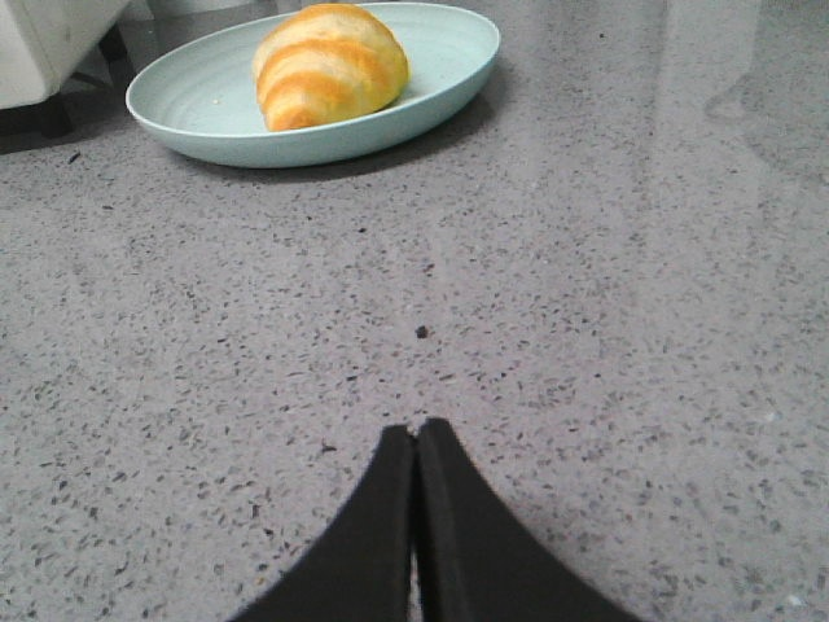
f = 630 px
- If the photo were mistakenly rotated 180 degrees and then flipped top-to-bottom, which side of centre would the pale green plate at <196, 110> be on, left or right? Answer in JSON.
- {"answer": "right"}
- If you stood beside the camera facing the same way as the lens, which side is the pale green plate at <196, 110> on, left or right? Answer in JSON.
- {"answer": "left"}
